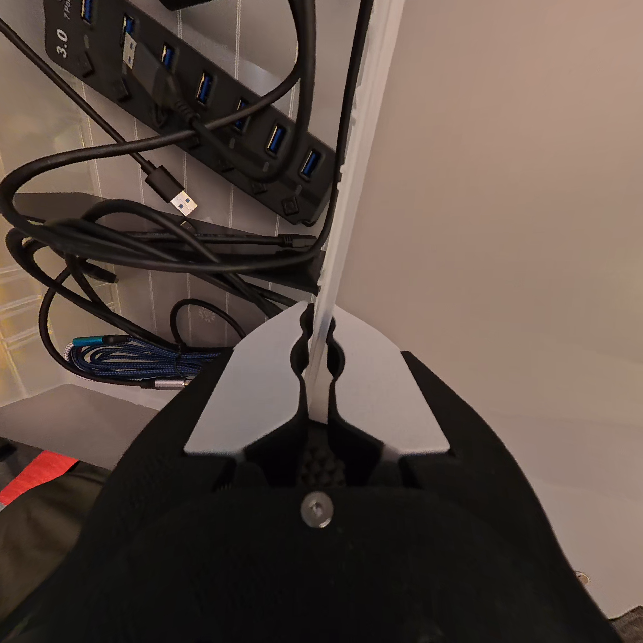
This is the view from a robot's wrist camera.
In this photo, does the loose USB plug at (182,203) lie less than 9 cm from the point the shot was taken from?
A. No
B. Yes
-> A.
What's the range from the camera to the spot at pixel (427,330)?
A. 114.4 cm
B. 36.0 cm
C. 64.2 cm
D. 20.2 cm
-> D.
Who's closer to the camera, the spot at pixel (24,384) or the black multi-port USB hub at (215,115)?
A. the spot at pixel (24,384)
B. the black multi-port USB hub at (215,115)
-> B.
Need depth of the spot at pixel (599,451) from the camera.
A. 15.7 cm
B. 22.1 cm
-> B.
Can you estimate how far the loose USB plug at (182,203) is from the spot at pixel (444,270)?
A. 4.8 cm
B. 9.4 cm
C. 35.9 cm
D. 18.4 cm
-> D.
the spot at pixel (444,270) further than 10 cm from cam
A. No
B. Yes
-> B.
